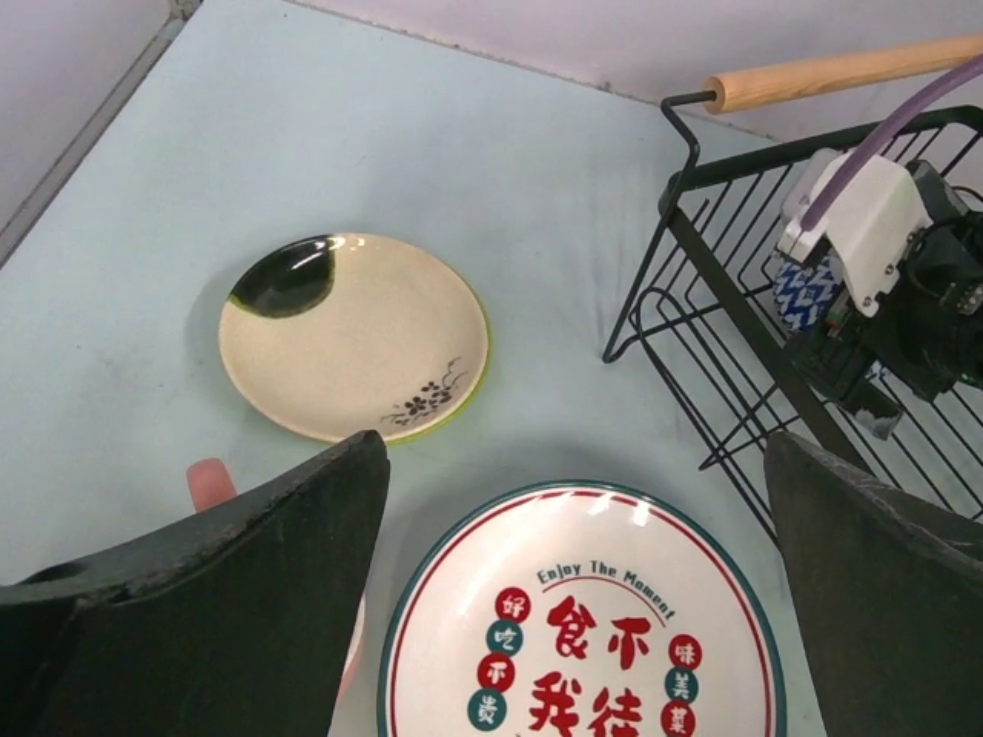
If the camera stays put, does the dish rack at (980, 453) need to go right or left to end up horizontally centred?
left
to bring the dish rack at (980, 453) to the pink mug at (208, 479), closer to camera or farther from camera?
closer
Which side of the image would the dish rack at (980, 453) move toward on its way to the pink mug at (208, 479), the left or the right?
left
